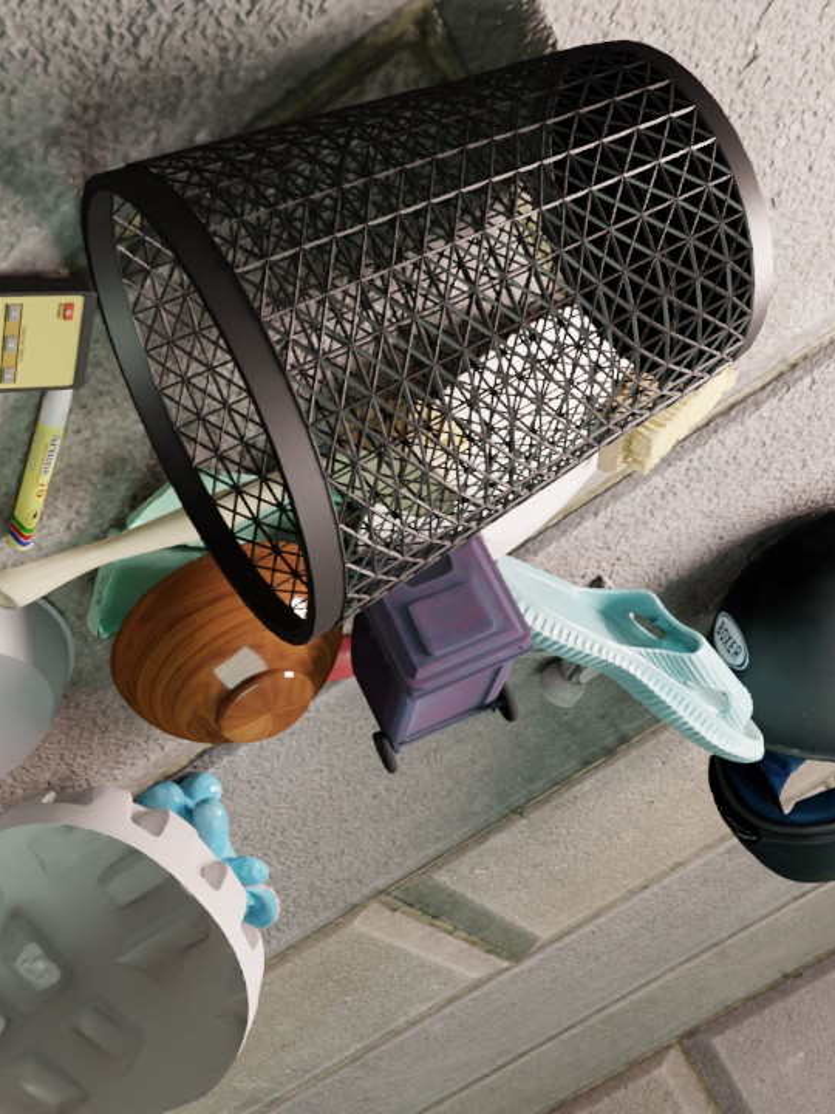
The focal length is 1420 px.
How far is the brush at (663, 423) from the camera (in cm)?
87.8
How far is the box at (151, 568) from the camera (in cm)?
85.9
